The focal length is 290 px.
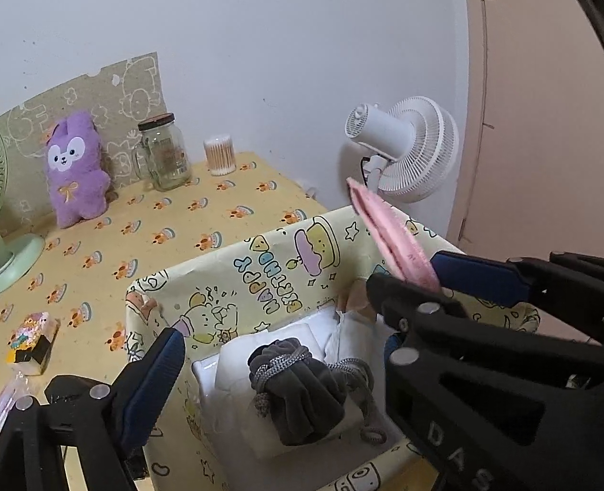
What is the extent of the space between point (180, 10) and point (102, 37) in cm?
17.1

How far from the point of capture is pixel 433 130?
1.946 ft

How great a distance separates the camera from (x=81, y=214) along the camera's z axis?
439 mm

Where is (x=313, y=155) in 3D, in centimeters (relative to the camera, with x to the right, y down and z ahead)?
(3.4, -24.3, 77.2)

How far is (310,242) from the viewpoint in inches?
7.97

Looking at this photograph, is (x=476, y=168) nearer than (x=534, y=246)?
No

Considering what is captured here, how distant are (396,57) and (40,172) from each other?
38.76 inches

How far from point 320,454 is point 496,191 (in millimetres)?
1133

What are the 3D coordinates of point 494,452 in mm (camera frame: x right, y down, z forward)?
(34, 34, 32)

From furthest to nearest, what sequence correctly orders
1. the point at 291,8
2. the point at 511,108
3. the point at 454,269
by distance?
the point at 511,108, the point at 291,8, the point at 454,269

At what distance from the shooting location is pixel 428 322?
7.6 cm

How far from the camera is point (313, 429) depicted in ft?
0.404

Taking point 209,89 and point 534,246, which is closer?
point 209,89

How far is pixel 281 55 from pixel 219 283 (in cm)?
62.3

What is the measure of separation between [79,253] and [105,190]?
16.2 cm

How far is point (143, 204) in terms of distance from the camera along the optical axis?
47.3cm

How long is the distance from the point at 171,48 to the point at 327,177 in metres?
0.544

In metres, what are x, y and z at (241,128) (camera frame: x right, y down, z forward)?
(-0.138, -0.275, 0.639)

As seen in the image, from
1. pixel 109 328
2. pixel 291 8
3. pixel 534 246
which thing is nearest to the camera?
pixel 109 328

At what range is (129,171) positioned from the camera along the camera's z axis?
21.81 inches

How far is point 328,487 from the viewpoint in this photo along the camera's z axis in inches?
2.97

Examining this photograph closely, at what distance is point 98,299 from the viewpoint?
281 mm

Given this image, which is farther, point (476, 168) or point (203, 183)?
point (476, 168)
